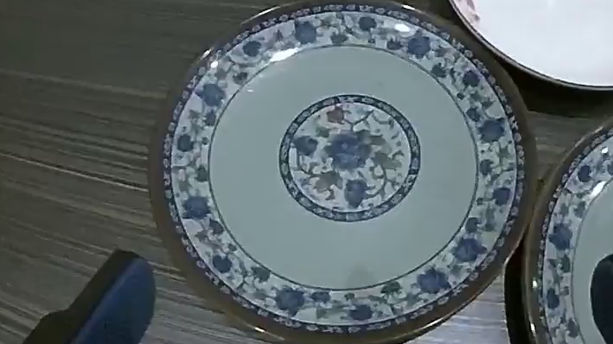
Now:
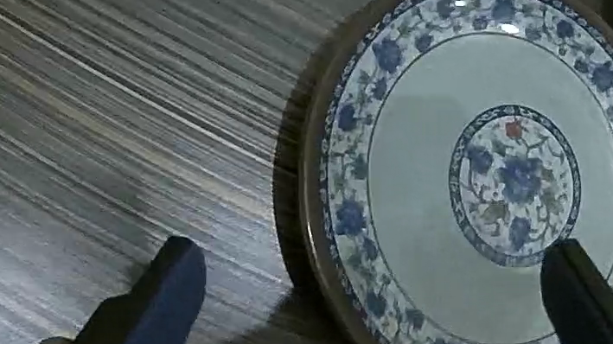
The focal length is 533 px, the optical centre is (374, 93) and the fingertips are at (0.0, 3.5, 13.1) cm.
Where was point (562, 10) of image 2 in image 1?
[358, 10]
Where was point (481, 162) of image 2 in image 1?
[306, 147]
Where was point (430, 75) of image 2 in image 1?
[251, 97]
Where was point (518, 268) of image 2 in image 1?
[360, 221]
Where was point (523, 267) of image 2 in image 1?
[365, 220]
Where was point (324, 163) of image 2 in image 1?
[167, 174]
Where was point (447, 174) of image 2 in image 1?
[277, 163]
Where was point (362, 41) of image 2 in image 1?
[185, 91]
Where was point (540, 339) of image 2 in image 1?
[397, 278]
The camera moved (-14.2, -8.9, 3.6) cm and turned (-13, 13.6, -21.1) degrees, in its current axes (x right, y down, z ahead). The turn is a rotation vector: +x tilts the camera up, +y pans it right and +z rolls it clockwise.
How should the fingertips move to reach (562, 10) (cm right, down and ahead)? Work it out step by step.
Same point in image 1: (358, 10)
Lens distortion: small
Without the rotation = (358, 10) rotated by (13, -13.6, 21.1) degrees = (283, -148)
Disparity in x = 283 - 562 = -279 px
Pixels from centre = 283 - 374 = -91 px
Depth = (focal length * move right - pixels from centre * move ahead) / disparity = (533 * (-14.2) - (-91) * 3.6) / (-279) = (-7568.6 - (-327.6)) / (-279) = -7241 / (-279) = 26.0 cm
Right of the camera ≈ 9.6 cm
Down from the camera ≈ -4.3 cm
From the fingertips = (right, down, depth) - fingertips = (9.6, -4.3, 26.0) - (0.0, 3.5, 13.1) = (9.6, -7.8, 12.9) cm
Between the fingers? no
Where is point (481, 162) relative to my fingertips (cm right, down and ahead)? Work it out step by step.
Same point in image 1: (306, 147)
Lens distortion: small
Without the rotation = (306, 147) rotated by (13, -13.6, 21.1) degrees = (179, -27)
Disparity in x = 179 - 481 = -302 px
Pixels from centre = 179 - 374 = -195 px
Depth = (focal length * move right - pixels from centre * move ahead) / disparity = (533 * (-14.2) - (-195) * 3.6) / (-302) = (-7568.6 - (-702)) / (-302) = -6866.6 / (-302) = 22.7 cm
Right of the camera = (x - centre x) * depth / focal length = (481 - 374) * 22.7 / 533 = 4.6 cm
Down from the camera = (y - centre y) * depth / focal length = (162 - 93) * 22.7 / 533 = 2.9 cm
From the fingertips = (right, down, depth) - fingertips = (4.6, 2.9, 22.7) - (0.0, 3.5, 13.1) = (4.6, -0.6, 9.6) cm
Between the fingers? no
